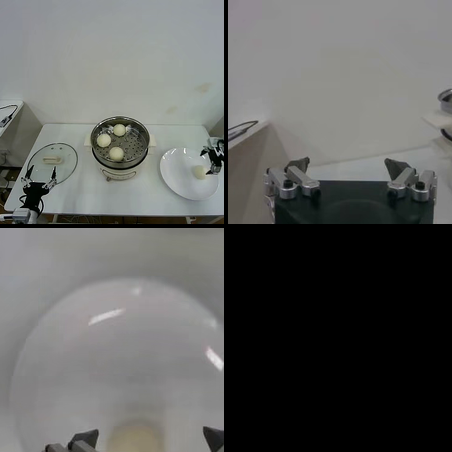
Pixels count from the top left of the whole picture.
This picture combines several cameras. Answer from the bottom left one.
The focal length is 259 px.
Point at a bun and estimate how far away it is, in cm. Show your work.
Position in the image: (136, 439)
Edges: (108, 438), (163, 438)
Span in the image = 163 − 108 = 55 px
Physical span ≈ 7.8 cm
Distance from the camera = focal length × physical span ÷ span in the image = 259 × 7.8 ÷ 55 = 36.7 cm
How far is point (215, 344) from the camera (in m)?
0.369
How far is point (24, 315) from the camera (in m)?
0.336
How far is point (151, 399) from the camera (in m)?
0.365
